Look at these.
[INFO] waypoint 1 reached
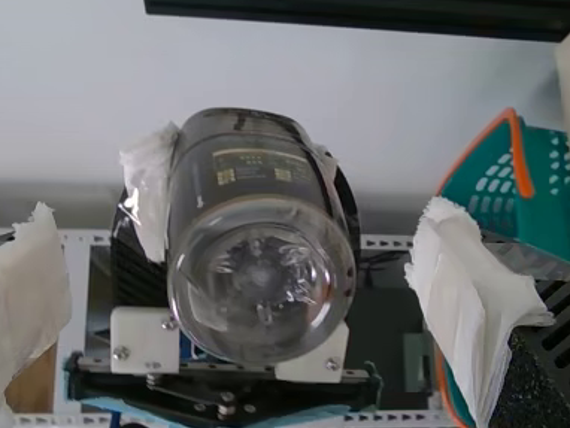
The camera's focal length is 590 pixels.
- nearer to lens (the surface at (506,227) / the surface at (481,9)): The surface at (481,9)
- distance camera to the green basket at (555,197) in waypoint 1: 25.0 inches
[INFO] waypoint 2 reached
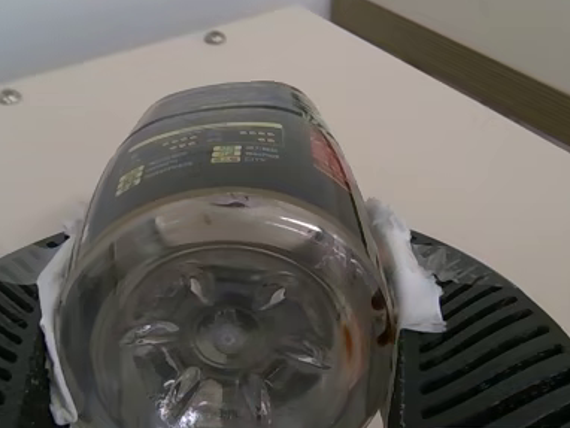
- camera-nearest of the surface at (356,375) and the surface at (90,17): The surface at (356,375)
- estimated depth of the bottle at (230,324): 3.8 inches
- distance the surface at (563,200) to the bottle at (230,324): 8.9 inches
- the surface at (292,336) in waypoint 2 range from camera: 3.8 inches
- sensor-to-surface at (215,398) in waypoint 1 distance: 11.2 inches
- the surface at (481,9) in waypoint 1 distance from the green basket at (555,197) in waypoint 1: 8.5 inches
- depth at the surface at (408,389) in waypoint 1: 47.5 inches
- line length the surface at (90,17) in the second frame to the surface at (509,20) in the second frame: 12.5 inches
